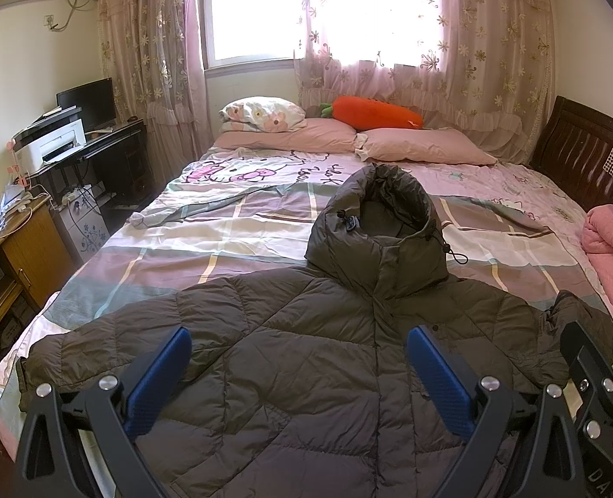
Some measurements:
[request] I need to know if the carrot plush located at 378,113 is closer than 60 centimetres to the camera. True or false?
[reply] false
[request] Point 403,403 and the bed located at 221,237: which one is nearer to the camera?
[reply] point 403,403
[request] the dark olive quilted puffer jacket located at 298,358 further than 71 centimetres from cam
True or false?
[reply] false
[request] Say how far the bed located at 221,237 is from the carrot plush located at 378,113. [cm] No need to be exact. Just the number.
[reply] 108
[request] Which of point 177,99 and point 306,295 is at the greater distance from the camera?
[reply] point 177,99
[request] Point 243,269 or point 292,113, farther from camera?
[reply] point 292,113
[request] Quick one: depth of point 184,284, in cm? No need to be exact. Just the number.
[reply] 47
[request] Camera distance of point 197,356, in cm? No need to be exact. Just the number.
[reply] 32
